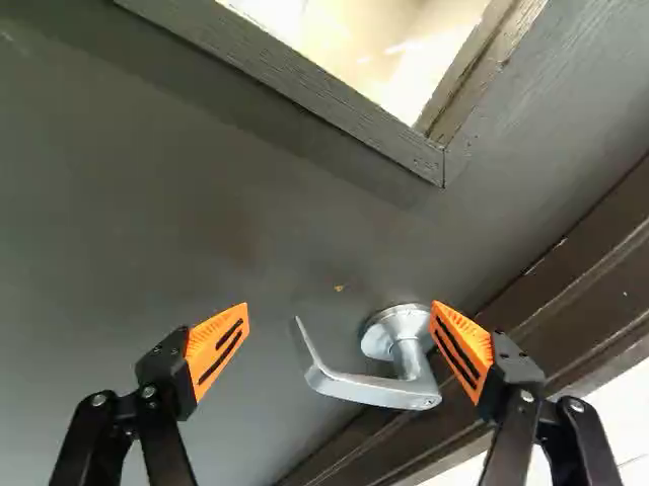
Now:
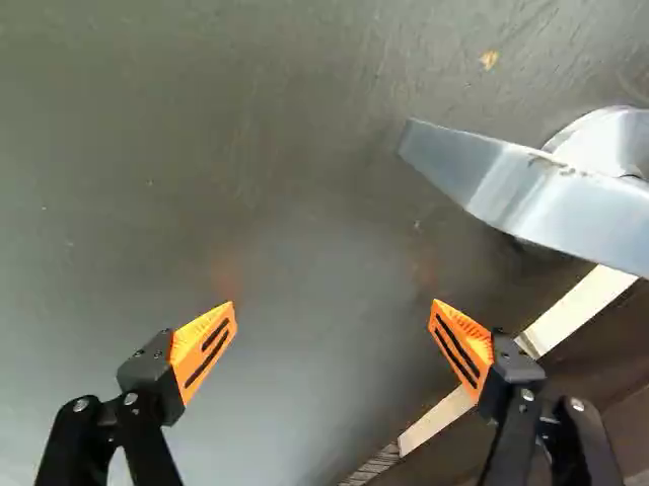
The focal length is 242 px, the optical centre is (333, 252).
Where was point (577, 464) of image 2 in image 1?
on the gripper
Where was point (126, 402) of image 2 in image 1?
on the gripper
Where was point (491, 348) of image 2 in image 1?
on the gripper
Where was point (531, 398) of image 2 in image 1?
on the gripper
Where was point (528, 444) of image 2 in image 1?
on the gripper
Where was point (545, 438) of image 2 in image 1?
on the gripper
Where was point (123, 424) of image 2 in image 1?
on the gripper
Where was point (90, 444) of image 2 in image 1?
on the gripper
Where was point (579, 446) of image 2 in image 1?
on the gripper
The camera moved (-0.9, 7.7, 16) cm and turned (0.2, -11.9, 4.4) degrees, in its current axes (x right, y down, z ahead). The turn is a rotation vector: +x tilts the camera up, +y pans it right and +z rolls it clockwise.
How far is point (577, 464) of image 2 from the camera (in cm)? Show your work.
Same point in image 1: it moves with the camera, so can't triangulate
Depth ≈ 8.1 cm
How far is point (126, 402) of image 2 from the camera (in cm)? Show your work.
Same point in image 1: it moves with the camera, so can't triangulate
Depth ≈ 9.9 cm
